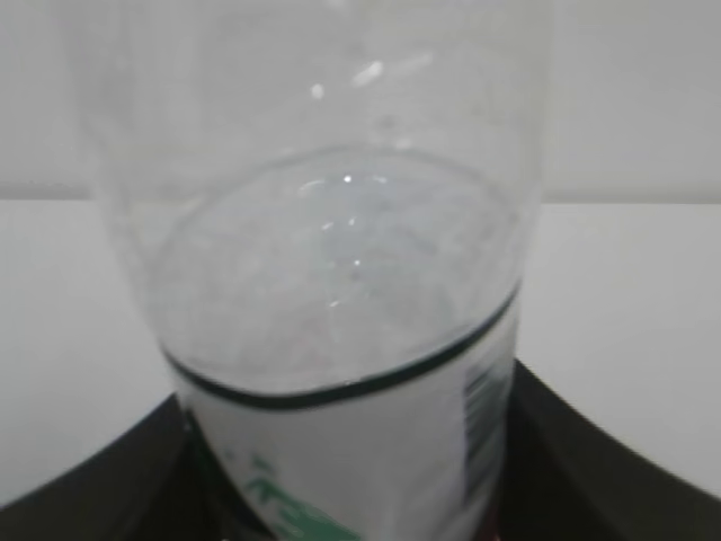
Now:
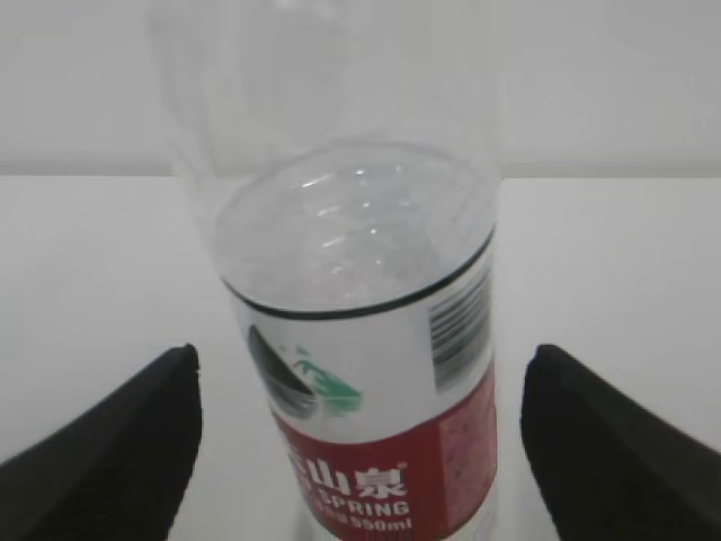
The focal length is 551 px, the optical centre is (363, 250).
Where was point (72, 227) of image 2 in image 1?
out of view
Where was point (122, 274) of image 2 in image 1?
[36, 301]
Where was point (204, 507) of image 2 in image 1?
hidden
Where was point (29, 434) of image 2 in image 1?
out of view
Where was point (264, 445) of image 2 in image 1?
hidden
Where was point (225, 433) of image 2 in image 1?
hidden
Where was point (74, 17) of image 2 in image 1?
out of view
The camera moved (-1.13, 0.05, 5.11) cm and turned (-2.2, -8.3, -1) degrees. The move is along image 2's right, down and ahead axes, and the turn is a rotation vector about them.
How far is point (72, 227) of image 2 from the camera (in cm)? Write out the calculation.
Same point in image 1: out of view, so can't triangulate
Depth by eye ≈ 38.4 cm
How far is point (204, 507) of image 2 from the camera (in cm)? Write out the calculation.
Same point in image 1: hidden, so can't triangulate
Depth by eye ≈ 20.6 cm
